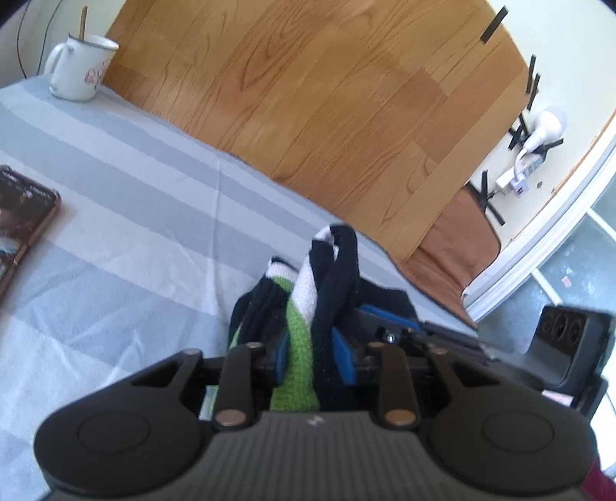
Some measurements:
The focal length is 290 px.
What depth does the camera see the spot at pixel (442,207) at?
The range from the camera to the spot at pixel (442,207) is 58.8 centimeters.
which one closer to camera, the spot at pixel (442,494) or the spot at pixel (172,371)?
Checking the spot at pixel (442,494) against the spot at pixel (172,371), the one with less depth is the spot at pixel (442,494).
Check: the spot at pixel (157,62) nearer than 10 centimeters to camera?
no
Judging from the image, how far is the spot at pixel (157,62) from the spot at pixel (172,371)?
The vector from the spot at pixel (157,62) to the spot at pixel (172,371) has a length of 47.4 centimeters.
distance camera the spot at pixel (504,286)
Seen from the camera, the spot at pixel (504,286) lies at a depth of 73.3 centimeters.
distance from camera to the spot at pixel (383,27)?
The camera sees the spot at pixel (383,27) at a depth of 33.8 centimeters.
